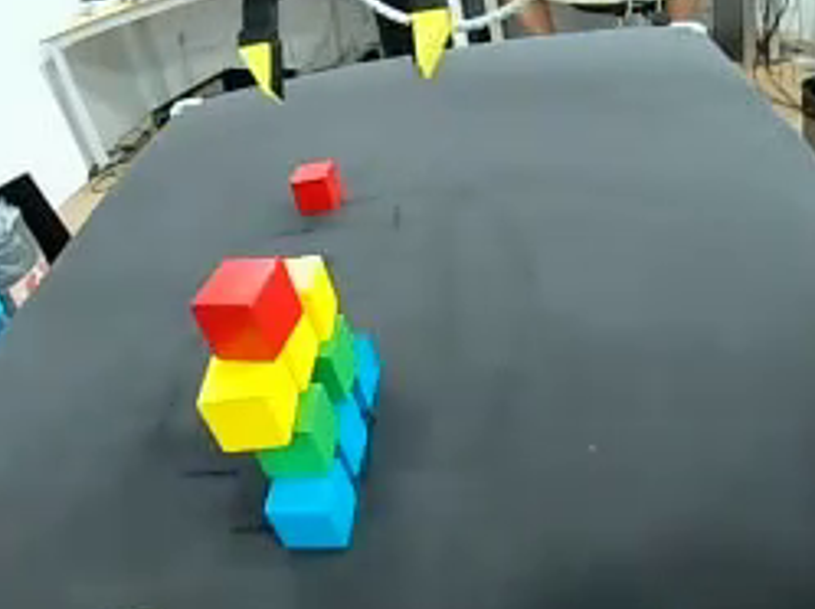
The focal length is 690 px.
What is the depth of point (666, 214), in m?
0.447
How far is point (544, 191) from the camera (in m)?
0.497
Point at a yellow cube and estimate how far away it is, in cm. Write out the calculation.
Location: (243, 397)
Edges: (252, 363), (286, 440)
Apparent size = √((286 - 252)² + (440 - 363)²) = 84 px
True size ≈ 3.4 cm
Distance = focal length × true size / apparent size = 690 × 3.4 / 84 = 27.9 cm
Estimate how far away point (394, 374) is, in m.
0.387
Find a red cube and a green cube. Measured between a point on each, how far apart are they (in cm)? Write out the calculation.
Red cube: pixel (243, 309), depth ≈ 25.5 cm
Green cube: pixel (309, 456), depth ≈ 29.1 cm
Difference in the image plane ≈ 6.3 cm
Depth difference = 29.1 - 25.5 = 3.6 cm
Distance = √(difference in the image plane² + depth difference²) = √(6.3² + 3.6²) = 7.3 cm
